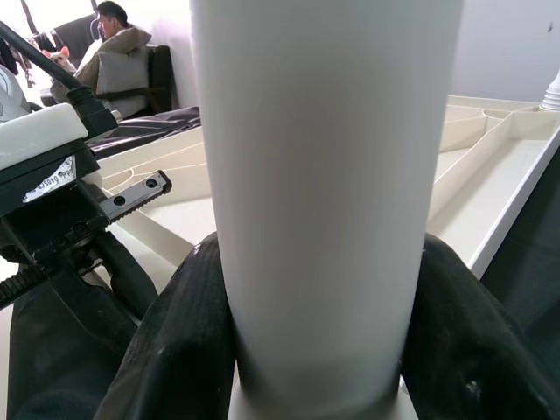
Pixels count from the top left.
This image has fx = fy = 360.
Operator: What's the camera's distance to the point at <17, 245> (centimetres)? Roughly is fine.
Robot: 14
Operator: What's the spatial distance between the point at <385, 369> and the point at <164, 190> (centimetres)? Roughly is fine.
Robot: 15
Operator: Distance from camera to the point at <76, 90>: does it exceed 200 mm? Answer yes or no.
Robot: No.
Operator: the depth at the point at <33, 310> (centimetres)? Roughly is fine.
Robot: 19
